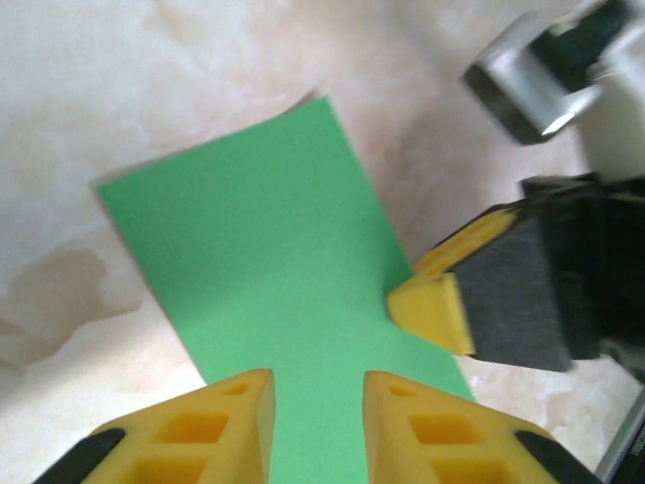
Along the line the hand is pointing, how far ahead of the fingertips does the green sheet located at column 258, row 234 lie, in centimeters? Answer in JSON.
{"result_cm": 7.2}
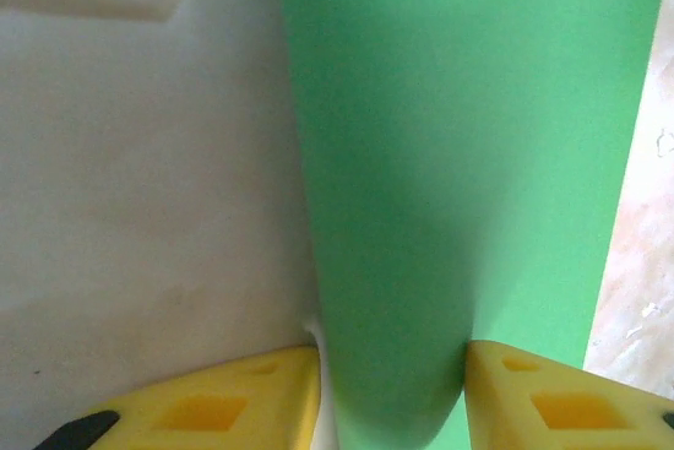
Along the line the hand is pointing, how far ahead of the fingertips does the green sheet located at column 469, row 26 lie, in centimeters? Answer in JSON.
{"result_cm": 1.2}
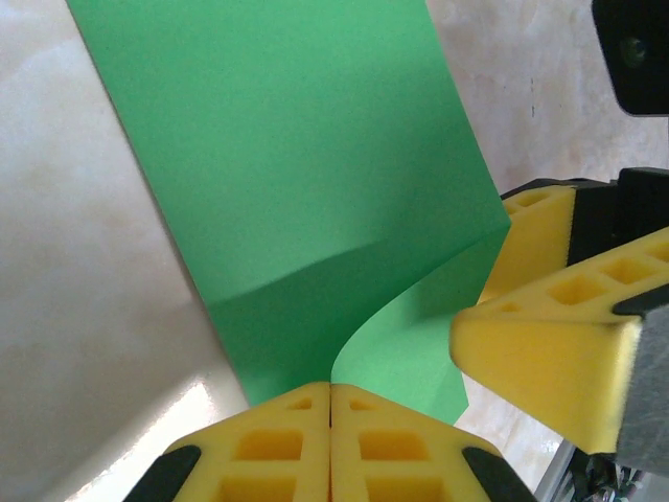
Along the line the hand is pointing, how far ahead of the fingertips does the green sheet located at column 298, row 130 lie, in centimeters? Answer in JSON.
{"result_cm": 4.9}
